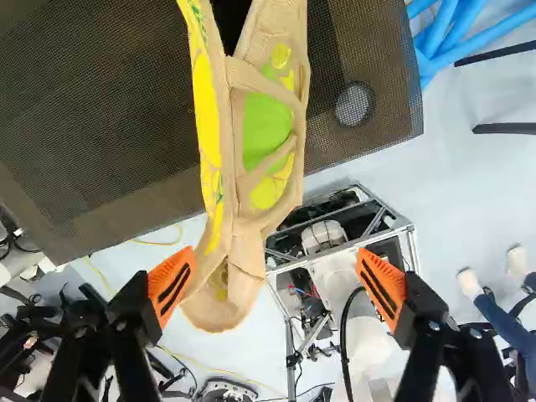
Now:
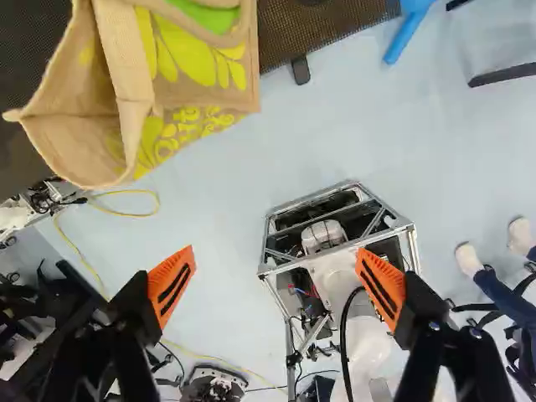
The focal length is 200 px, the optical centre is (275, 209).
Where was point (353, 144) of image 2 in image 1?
[364, 183]
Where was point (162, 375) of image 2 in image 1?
[177, 388]
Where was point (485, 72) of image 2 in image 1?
[488, 123]
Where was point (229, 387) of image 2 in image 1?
[240, 399]
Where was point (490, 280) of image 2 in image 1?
[488, 304]
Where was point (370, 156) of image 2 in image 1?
[380, 193]
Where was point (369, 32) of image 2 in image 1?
hidden
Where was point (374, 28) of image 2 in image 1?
hidden
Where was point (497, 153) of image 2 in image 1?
[497, 190]
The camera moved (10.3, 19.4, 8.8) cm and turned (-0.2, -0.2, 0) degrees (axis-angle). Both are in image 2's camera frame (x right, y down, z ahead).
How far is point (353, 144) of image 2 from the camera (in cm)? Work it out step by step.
In image 1: (364, 183)
Lens distortion: small
With the camera's turn undone = (364, 183) rotated by (0.2, 0.2, 0) degrees = (365, 182)
Shift in y = 182 - 144 = 38 px
Pixels from centre = 182 - 209 = -27 px
Depth = (focal length · move down - pixels from centre · move ahead) / shift = (200 · 19.4 - (-27) · 8.8) / 38 = (3880 - (-237.6)) / 38 = 4117.6 / 38 = 108.4 cm
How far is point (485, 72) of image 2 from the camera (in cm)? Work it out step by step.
In image 1: (488, 123)
Lens distortion: too large to triangulate
Estimated depth ≈ 90.7 cm
